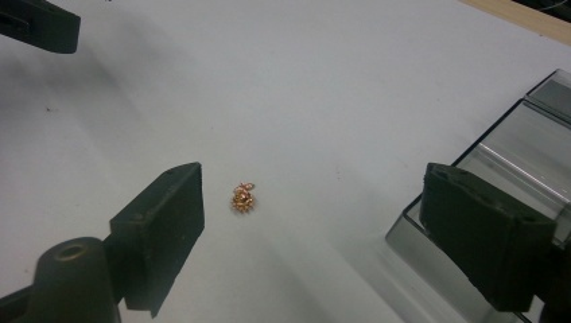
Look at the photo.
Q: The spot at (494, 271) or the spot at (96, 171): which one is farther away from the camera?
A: spot at (96, 171)
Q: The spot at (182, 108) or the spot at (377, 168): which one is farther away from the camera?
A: spot at (182, 108)
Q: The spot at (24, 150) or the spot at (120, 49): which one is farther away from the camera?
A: spot at (120, 49)
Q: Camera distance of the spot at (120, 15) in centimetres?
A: 31.3
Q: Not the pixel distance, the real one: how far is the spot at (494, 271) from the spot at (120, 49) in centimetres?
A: 32.6
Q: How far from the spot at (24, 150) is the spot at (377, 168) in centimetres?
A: 25.3
